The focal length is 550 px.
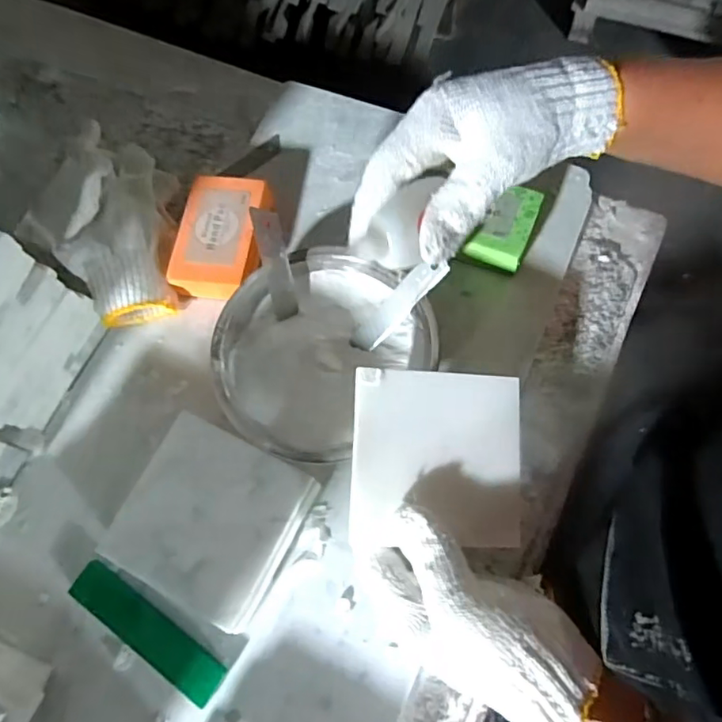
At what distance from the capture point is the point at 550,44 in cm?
165.9

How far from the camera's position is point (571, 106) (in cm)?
28.3

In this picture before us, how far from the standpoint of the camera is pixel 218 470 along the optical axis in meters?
0.358

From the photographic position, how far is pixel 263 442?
353 millimetres

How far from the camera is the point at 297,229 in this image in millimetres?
449

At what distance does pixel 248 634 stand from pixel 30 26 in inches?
24.27

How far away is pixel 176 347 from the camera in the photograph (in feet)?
1.380

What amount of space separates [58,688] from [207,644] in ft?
0.322

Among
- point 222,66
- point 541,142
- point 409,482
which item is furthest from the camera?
point 222,66

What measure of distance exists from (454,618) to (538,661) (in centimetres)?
4.4

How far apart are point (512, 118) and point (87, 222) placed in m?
0.315

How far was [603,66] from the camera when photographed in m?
0.287

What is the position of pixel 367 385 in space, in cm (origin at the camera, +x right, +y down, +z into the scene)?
(0.4, 1.4, 32.3)

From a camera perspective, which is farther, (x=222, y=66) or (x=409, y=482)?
(x=222, y=66)

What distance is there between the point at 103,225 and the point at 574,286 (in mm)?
358

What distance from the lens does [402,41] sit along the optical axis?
1.375 metres

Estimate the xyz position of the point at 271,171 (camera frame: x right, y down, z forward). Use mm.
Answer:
(-74, -159, 460)

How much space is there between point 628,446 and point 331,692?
1.052 ft

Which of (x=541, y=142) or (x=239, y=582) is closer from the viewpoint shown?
(x=541, y=142)

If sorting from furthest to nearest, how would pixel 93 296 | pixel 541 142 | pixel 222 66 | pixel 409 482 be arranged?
pixel 222 66, pixel 93 296, pixel 409 482, pixel 541 142

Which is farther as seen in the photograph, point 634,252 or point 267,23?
point 267,23

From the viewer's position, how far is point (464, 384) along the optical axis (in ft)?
1.094

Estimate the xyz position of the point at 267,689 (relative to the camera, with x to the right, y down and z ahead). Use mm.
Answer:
(-57, 201, 343)
